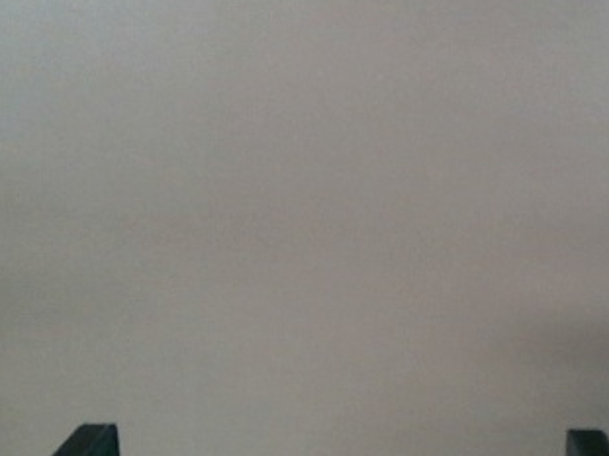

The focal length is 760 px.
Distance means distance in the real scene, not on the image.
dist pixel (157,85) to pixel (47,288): 0.179 m.
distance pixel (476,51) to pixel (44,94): 0.316 m.
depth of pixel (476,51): 0.529 m.
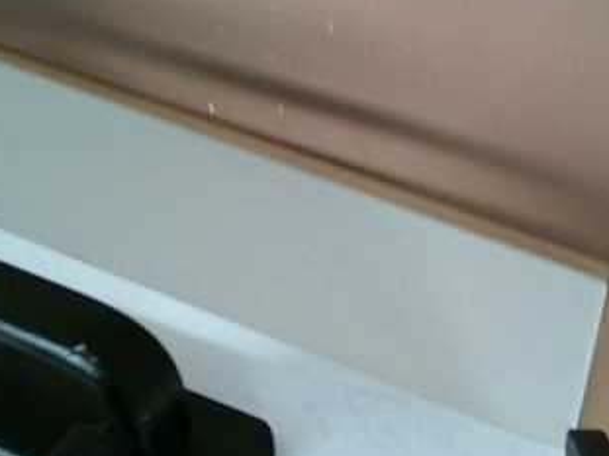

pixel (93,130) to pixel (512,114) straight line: 0.153 m.
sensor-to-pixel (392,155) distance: 0.281 m.
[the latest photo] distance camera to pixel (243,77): 0.291 m.
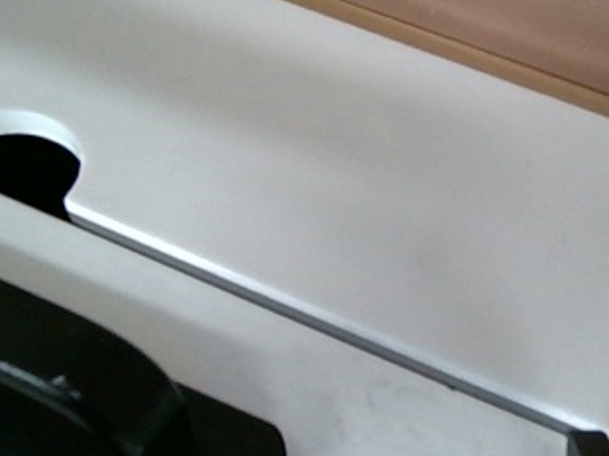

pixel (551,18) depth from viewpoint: 0.208 m.
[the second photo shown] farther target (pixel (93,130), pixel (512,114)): Pixel (93,130).
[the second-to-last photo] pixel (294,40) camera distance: 0.270 m.
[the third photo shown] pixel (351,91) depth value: 0.205 m.
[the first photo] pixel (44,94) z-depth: 0.572 m.
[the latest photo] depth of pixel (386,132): 0.197 m.
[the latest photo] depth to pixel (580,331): 0.164 m.
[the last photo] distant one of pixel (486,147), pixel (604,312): Pixel (486,147).
